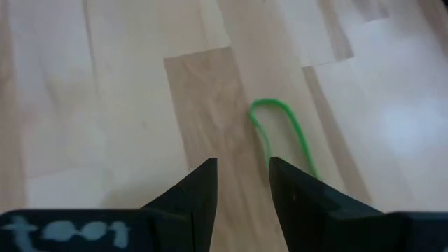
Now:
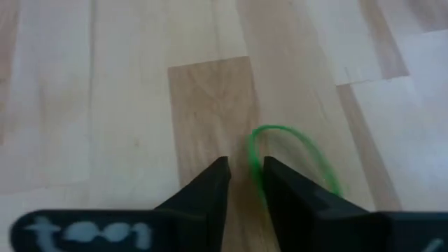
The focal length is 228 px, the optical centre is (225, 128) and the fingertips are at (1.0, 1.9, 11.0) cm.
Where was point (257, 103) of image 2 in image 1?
[242, 85]
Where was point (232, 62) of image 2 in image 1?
[218, 52]
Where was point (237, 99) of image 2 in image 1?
[225, 83]
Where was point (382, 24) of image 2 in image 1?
[334, 17]
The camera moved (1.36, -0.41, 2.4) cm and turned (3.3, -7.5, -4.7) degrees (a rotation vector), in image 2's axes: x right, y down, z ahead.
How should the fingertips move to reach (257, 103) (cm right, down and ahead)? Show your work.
In image 1: (242, 85)
Lens distortion: small
Without the rotation = (242, 85) rotated by (-3.3, 7.5, 4.7) degrees = (275, 101)
Shift in x = 275 - 257 = 18 px
Pixels from centre = 275 - 225 = 50 px
Depth = (focal length × move right - pixels from centre × move ahead) / shift = (228 × 1.36 - 50 × 2.4) / 18 = (310.08 - 120) / 18 = 190.08 / 18 = 10.6 cm
Right of the camera = (x - centre x) × depth / focal length = (257 - 225) × 10.6 / 228 = 1.5 cm
Down from the camera = (y - centre y) × depth / focal length = (103 - 128) × 10.6 / 228 = -1.2 cm
Offset = (right, down, depth) - fingertips = (1.5, -1.2, 10.6) - (1.0, 1.9, 11.0) = (0.5, -3.1, -0.4) cm
Between the fingers? no
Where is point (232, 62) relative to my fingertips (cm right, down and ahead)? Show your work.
In image 1: (218, 52)
Lens distortion: small
Without the rotation = (218, 52) rotated by (-3.3, 7.5, 4.7) degrees = (253, 67)
Shift in x = 253 - 232 = 21 px
Pixels from centre = 253 - 225 = 28 px
Depth = (focal length × move right - pixels from centre × move ahead) / shift = (228 × 1.36 - 28 × 2.4) / 21 = (310.08 - 67.2) / 21 = 242.88 / 21 = 11.6 cm
Right of the camera = (x - centre x) × depth / focal length = (232 - 225) × 11.6 / 228 = 0.4 cm
Down from the camera = (y - centre y) × depth / focal length = (62 - 128) × 11.6 / 228 = -3.4 cm
Offset = (right, down, depth) - fingertips = (0.4, -3.4, 11.6) - (1.0, 1.9, 11.0) = (-0.6, -5.3, 0.6) cm
Between the fingers? no
